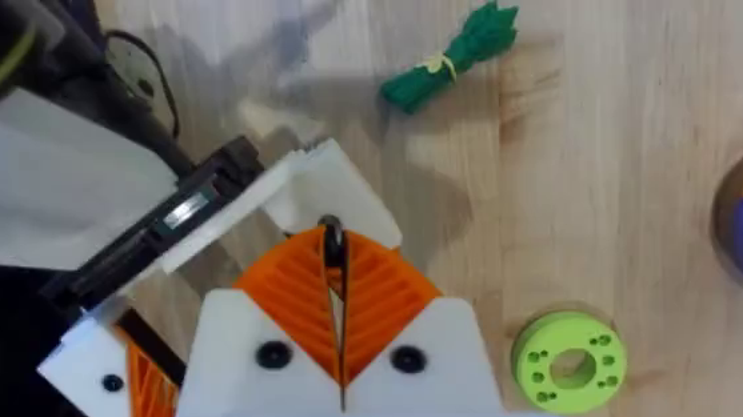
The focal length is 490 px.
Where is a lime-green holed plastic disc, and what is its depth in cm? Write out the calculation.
Location: (563, 332)
Opposite edges: (512, 363), (626, 363)
Size in pixels = 626 − 512 = 114 px
True size ≈ 9.1 cm
Distance = focal length × true size / size in pixels = 490 × 9.1 / 114 = 39.1 cm
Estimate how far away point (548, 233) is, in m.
0.390
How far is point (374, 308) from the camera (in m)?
0.151
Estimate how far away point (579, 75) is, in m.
0.357
